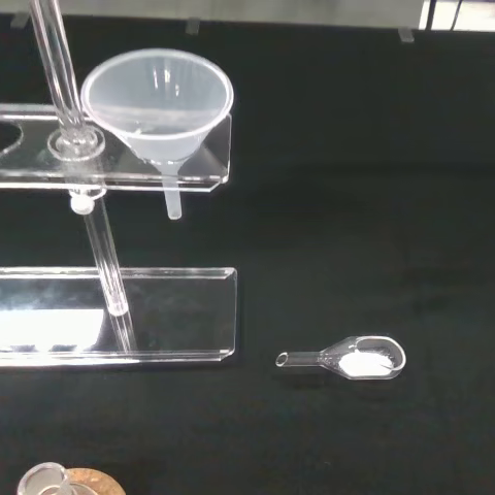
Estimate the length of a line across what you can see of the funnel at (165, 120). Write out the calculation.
Actual span ≈ 7.5 cm
Edge pixels: (130, 148), (224, 74)
Span in the image = sqrt((224 - 130)^2 + (148 - 74)^2) = 120 px
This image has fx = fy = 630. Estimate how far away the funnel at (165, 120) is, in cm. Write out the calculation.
Depth = focal length * actual span / span in the image = 630 * 7.5 / 120 = 39.4 cm
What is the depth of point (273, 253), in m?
0.611
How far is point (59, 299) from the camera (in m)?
0.549
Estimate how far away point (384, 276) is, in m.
0.601
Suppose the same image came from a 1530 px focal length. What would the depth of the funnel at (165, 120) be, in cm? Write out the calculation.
Depth = focal length * actual span / span in the image = 1530 * 7.5 / 120 = 95.6 cm
